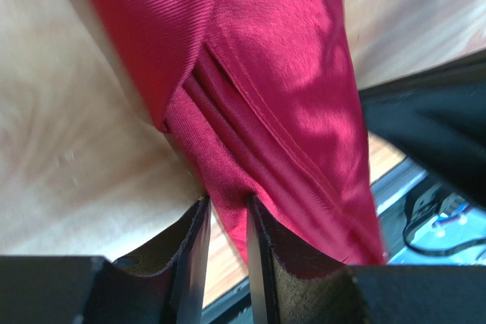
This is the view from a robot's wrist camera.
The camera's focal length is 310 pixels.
The napkin at (277, 83) lies ahead of the gripper tips, along the gripper axis, by 29mm.
The side offset from the fingertips to the napkin at (277, 83) works out to 21mm to the right.
